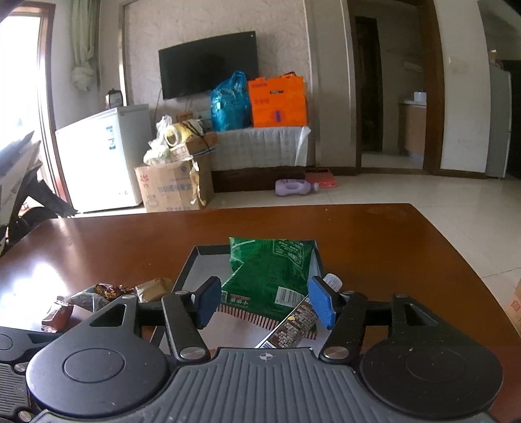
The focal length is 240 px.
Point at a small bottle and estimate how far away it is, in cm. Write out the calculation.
Location: (285, 187)
Edges: (275, 187), (318, 187)
Span in the image = 318 - 275 = 43 px
Real span ≈ 33.8 cm
Distance from the camera = focal length · real span / span in the image = 240 · 33.8 / 43 = 188.7 cm
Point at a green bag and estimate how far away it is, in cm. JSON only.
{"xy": [266, 284], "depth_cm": 23.0}
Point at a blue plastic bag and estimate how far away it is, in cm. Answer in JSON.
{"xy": [230, 106], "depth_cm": 172.3}
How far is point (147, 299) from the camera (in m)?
0.263
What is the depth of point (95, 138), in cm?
157.5
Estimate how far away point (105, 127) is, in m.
1.532
